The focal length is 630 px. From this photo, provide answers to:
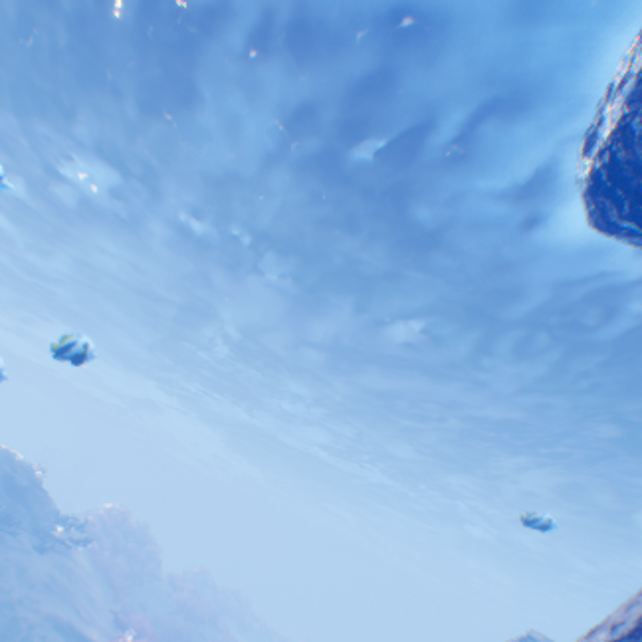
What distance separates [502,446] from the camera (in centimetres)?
2566

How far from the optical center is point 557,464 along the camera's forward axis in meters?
25.0

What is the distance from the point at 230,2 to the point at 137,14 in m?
2.19

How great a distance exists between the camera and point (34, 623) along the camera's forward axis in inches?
563

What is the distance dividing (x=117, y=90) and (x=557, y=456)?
19.3 m

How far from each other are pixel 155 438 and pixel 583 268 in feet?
184

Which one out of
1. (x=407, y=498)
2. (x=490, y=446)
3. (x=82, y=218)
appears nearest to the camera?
(x=82, y=218)

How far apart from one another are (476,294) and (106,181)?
10.9m

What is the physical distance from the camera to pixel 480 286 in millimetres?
16362

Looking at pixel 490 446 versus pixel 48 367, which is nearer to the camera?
pixel 490 446

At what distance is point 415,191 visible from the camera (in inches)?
561

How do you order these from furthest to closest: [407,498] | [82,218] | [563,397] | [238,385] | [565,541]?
[407,498] > [565,541] > [238,385] > [82,218] > [563,397]

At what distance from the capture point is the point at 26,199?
73.3ft

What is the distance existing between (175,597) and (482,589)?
174 ft

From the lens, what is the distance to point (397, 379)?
23.7 m

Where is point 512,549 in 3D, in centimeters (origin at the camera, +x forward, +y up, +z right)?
(4289, -1605, 1318)

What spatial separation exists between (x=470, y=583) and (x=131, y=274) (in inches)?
2308

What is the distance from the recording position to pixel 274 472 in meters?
53.2

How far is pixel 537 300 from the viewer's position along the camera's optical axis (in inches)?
628

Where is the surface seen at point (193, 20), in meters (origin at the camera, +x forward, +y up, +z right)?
(12.53, 5.21, -2.38)

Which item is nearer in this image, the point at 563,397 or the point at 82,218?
the point at 563,397

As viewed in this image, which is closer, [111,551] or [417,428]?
[111,551]

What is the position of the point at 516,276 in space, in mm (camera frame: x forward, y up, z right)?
(15455, 841, 4405)
